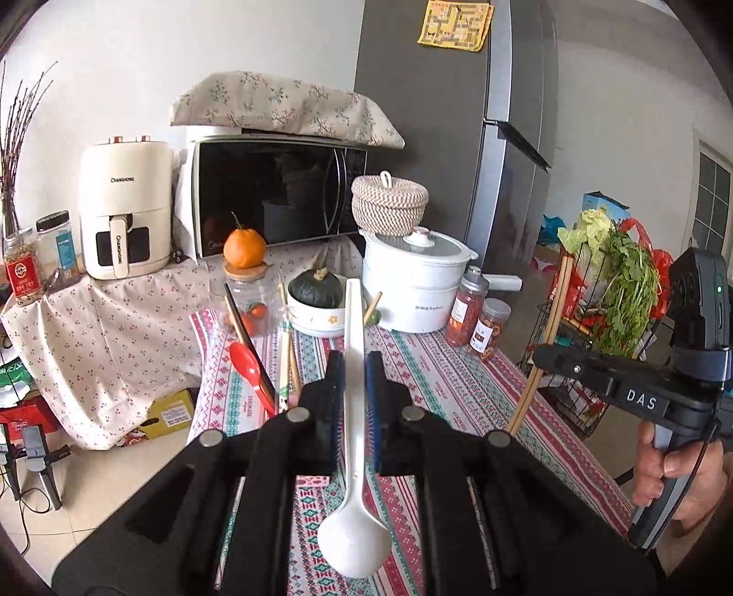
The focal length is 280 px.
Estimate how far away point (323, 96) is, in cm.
52.7
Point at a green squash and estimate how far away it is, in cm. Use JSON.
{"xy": [319, 288], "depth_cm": 51.9}
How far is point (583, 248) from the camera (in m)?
0.433
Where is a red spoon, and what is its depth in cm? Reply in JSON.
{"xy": [243, 359], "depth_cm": 26.5}
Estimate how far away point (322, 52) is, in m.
0.751
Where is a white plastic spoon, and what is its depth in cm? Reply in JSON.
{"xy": [349, 524], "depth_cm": 8.9}
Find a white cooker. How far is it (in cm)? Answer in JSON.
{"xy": [418, 270], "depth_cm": 50.3}
